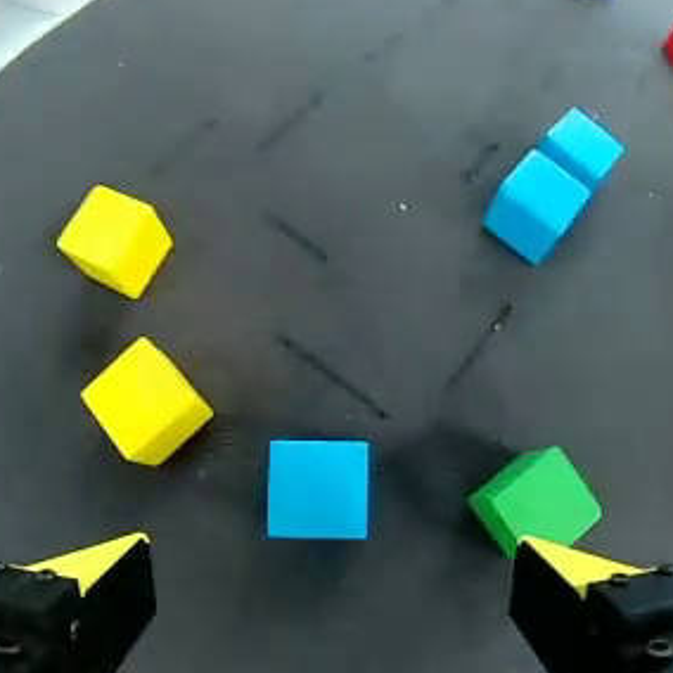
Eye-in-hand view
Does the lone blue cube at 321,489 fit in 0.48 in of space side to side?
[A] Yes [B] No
B
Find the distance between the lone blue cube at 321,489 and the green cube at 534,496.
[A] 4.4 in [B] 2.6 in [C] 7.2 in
B
